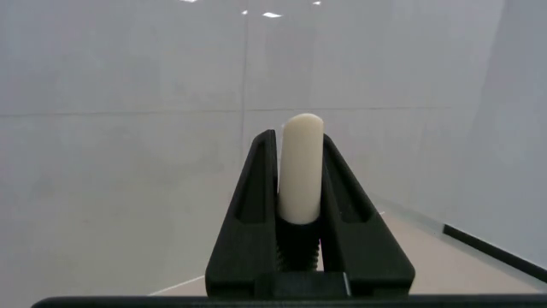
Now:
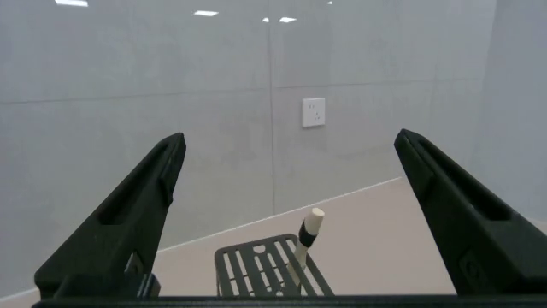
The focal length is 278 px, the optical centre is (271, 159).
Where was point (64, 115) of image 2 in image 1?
out of view
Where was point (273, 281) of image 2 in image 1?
out of view
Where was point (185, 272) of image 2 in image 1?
out of view
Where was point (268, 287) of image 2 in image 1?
out of view
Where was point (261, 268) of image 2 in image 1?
out of view
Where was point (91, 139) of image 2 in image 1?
out of view
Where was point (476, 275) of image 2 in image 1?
on the gripper
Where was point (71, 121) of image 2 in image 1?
out of view
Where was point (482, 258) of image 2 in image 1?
on the gripper
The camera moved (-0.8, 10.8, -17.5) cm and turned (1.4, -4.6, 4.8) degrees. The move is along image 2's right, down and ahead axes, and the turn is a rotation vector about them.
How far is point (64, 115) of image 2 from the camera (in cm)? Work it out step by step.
Match in image 1: out of view, so can't triangulate
Depth by eye ~ 53.3 cm
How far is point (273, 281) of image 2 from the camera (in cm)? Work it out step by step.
Match in image 1: out of view, so can't triangulate
Depth by eye ~ 30.4 cm
